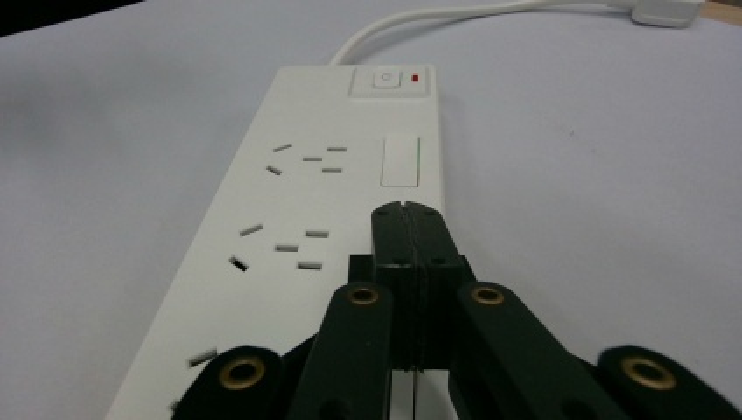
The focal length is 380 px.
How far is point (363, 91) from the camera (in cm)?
18.0
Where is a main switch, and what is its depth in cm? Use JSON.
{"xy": [391, 81], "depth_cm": 18.3}
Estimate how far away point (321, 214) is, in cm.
13.2
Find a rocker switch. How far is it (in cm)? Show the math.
Location: (401, 160)
Opposite edges: (384, 160), (419, 160)
Apparent size = 419 - 384 = 35 px
Actual size ≈ 1.3 cm
Distance = focal length · actual size / apparent size = 380 · 1.3 / 35 = 14.1 cm
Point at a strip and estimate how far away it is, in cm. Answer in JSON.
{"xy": [298, 202], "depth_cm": 13.7}
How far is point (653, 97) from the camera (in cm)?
20.4
